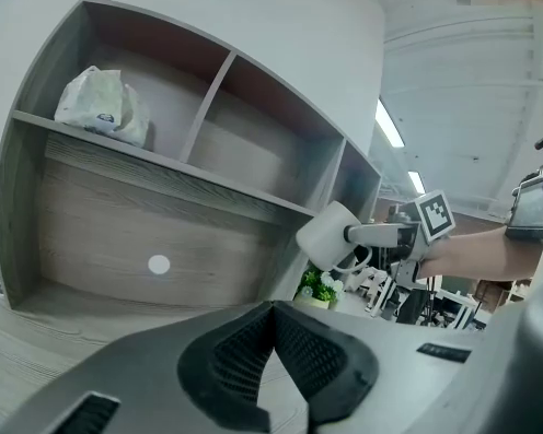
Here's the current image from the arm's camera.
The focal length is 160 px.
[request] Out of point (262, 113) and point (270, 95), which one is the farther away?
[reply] point (262, 113)
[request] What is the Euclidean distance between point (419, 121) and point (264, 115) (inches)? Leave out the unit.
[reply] 108.8
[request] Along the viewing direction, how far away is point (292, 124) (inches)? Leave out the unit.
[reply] 15.4
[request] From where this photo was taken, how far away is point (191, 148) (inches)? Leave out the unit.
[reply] 8.5
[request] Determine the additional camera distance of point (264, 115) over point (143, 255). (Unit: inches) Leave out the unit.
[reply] 2.5
